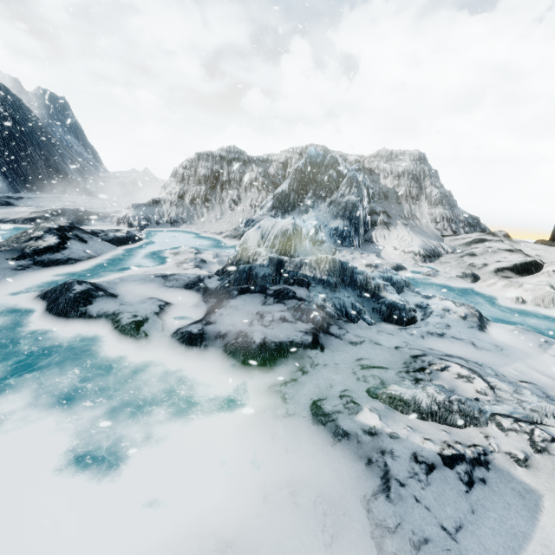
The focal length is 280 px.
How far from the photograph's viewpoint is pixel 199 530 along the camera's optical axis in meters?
2.39

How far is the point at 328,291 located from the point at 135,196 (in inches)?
1287

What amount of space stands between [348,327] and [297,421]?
8.36ft

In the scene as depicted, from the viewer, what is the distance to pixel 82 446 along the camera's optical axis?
3.16 meters

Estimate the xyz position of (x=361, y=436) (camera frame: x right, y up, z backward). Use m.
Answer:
(0.93, -1.77, -3.09)

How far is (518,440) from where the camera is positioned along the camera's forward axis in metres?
2.95

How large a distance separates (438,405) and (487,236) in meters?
14.3

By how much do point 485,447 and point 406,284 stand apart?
16.9 feet

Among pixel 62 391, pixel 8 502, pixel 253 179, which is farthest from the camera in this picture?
pixel 253 179

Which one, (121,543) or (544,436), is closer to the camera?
(121,543)

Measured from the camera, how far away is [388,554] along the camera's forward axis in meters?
2.19

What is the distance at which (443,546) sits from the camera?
2.21 meters

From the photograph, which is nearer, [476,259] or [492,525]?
[492,525]

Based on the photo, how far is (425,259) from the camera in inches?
476

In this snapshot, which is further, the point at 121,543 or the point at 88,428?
the point at 88,428

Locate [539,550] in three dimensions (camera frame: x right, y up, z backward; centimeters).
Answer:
(206, -214, -218)

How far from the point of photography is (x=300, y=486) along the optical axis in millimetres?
2682

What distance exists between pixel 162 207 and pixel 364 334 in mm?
15559

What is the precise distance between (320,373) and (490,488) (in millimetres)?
2123

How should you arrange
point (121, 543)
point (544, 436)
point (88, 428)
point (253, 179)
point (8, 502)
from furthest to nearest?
point (253, 179), point (88, 428), point (544, 436), point (8, 502), point (121, 543)

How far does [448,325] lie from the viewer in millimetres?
5965

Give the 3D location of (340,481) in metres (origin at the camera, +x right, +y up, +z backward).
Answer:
(0.62, -2.01, -2.72)

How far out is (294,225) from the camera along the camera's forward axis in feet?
38.6
